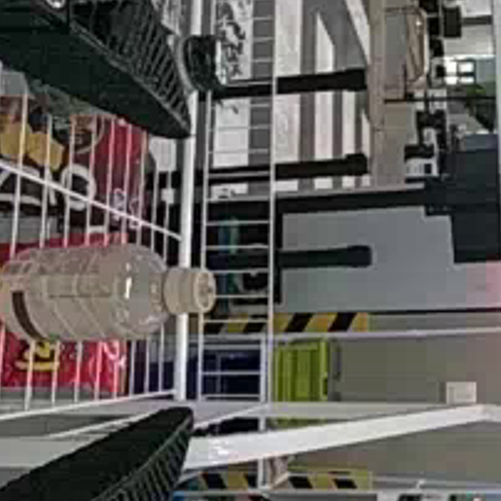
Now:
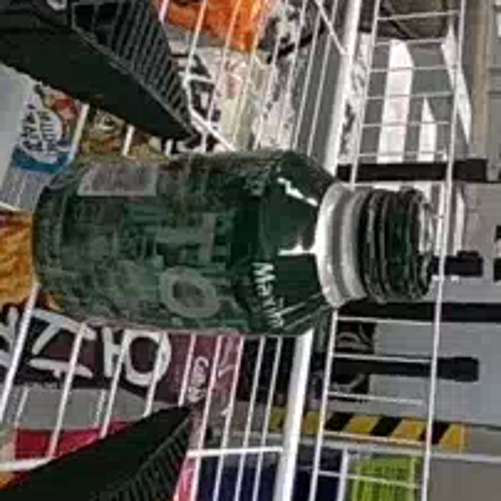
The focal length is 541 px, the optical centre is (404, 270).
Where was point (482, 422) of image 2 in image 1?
[382, 308]
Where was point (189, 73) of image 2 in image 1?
out of view
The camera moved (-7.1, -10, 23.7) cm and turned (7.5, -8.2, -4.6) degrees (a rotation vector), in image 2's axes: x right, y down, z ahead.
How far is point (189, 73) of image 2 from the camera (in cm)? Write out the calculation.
Same point in image 1: out of view, so can't triangulate
Estimated depth ≈ 44.4 cm
